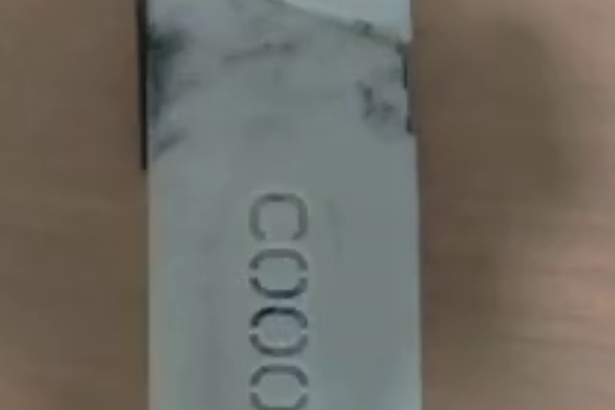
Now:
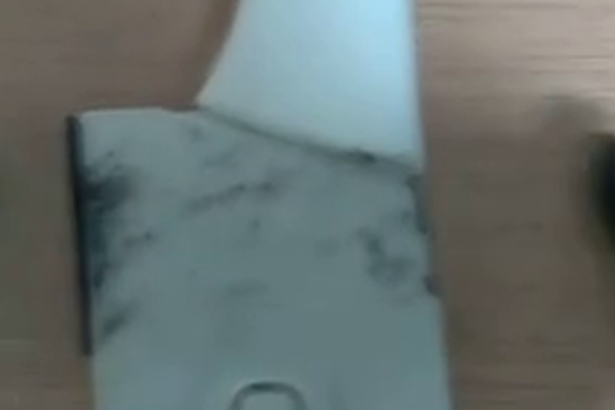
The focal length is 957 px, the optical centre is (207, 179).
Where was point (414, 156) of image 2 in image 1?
[404, 28]
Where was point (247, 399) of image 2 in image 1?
[263, 206]
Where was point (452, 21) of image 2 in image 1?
out of view
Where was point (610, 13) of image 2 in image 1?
out of view
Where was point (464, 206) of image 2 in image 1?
[445, 78]
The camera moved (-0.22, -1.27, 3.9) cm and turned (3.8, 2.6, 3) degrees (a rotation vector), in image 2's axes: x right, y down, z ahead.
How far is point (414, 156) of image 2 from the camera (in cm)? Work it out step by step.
Match in image 1: (404, 28)
Lens distortion: small
Without the rotation = (404, 28) rotated by (-3.8, -2.6, -3) degrees = (351, 85)
Shift in y = 85 - 156 = -71 px
Pixels from centre = 85 - 179 = -94 px
Depth = (focal length * move down - pixels from centre * move ahead) / shift = (957 * (-1.27) - (-94) * 3.9) / (-71) = (-1215.39 - (-366.6)) / (-71) = -848.79 / (-71) = 12.0 cm
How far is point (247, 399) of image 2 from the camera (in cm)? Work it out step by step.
Match in image 1: (263, 206)
Lens distortion: small
Without the rotation = (263, 206) rotated by (-3.8, -2.6, -3) degrees = (223, 268)
Shift in y = 268 - 399 = -131 px
Pixels from centre = 268 - 179 = 89 px
Depth = (focal length * move down - pixels from centre * move ahead) / shift = (957 * (-1.27) - 89 * 3.9) / (-131) = (-1215.39 - 347.1) / (-131) = -1562.49 / (-131) = 11.9 cm
